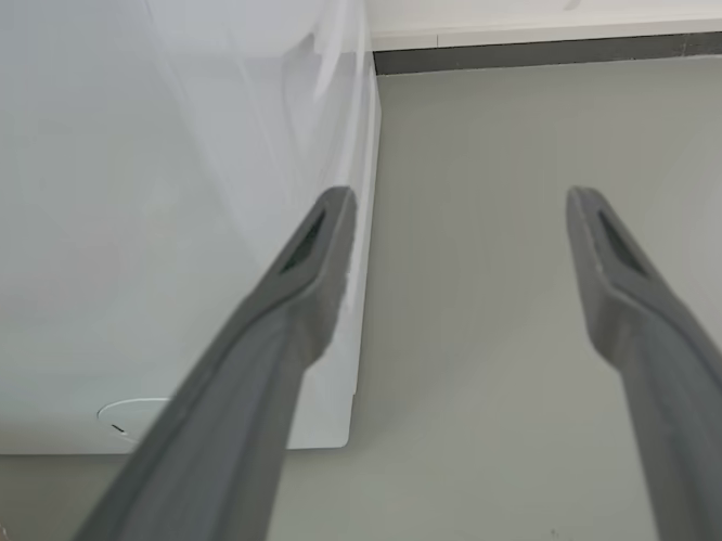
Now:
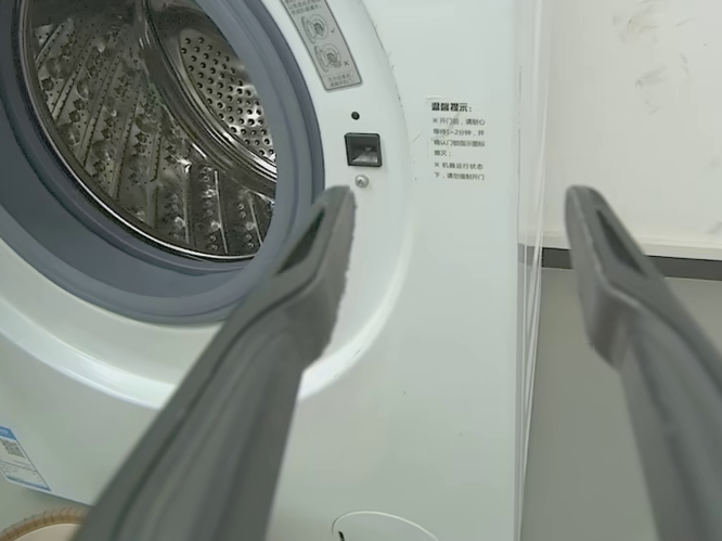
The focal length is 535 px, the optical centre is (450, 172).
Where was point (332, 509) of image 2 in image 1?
[85, 405]
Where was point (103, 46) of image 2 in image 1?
out of view
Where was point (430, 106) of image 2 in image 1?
out of view
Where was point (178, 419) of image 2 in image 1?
on the gripper
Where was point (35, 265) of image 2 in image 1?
out of view
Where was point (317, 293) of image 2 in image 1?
on the gripper
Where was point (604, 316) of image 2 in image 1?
on the gripper
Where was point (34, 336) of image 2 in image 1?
out of view
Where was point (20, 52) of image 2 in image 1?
out of view
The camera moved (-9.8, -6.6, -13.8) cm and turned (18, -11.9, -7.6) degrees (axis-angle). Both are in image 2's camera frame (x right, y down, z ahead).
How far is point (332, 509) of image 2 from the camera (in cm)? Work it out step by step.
Same point in image 1: (85, 405)
Lens distortion: too large to triangulate
Depth by eye ~ 48.5 cm
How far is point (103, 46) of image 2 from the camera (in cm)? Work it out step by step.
Same point in image 1: out of view, so can't triangulate
Depth by eye ~ 70.3 cm
